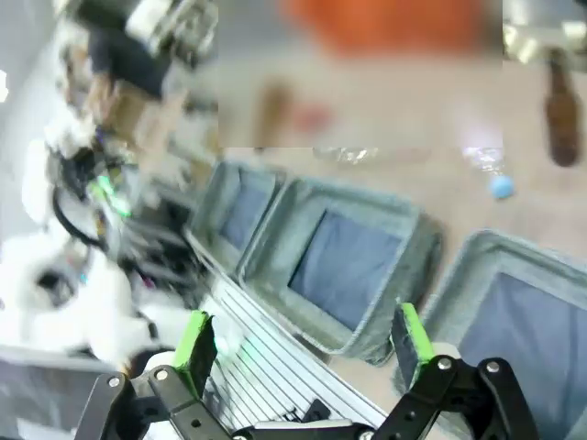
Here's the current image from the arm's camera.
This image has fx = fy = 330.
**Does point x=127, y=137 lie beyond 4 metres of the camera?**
No.

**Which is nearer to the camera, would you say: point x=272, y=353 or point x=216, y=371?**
Point x=272, y=353.

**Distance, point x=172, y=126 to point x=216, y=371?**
1.489 metres.

